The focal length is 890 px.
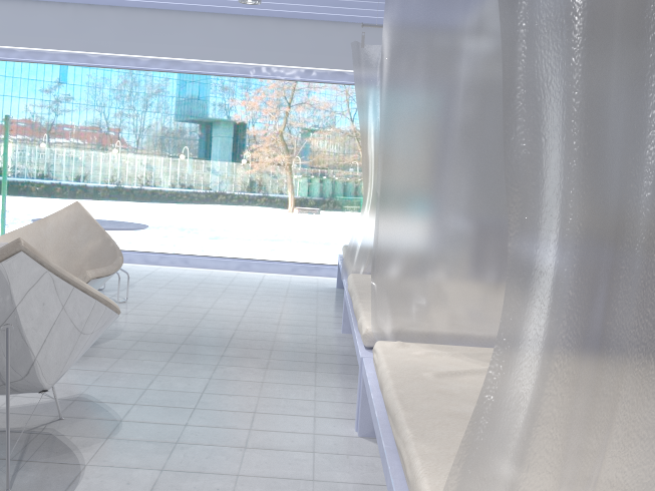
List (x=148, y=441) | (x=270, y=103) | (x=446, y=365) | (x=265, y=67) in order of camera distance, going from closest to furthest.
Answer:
(x=446, y=365) → (x=148, y=441) → (x=265, y=67) → (x=270, y=103)

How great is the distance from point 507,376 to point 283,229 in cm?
898

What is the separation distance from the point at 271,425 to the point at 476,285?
986mm

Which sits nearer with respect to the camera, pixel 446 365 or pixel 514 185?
pixel 514 185

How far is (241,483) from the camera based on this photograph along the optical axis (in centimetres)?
290

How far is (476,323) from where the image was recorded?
356 centimetres

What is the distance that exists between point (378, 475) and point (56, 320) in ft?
3.92

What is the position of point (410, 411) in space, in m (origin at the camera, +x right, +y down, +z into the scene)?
(0.22, 0.44, 2.39)

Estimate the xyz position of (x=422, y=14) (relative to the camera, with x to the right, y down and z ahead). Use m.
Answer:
(0.37, -0.90, 3.41)

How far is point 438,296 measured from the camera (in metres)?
3.52

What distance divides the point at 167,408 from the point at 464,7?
6.62 ft

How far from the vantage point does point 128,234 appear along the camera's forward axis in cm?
1028

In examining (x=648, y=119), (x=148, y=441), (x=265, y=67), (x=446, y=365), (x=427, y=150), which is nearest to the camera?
(x=648, y=119)

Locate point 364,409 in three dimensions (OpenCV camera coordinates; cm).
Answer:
(14, 64, 350)

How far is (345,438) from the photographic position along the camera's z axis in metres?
3.47

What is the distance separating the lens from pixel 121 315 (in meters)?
5.80

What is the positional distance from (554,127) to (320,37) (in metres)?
7.33

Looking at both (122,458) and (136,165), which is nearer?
(122,458)

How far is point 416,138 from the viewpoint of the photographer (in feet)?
11.4

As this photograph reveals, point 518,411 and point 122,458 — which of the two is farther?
point 122,458

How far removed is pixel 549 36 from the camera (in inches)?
49.9

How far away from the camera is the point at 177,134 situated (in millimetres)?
10189

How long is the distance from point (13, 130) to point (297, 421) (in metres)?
7.67
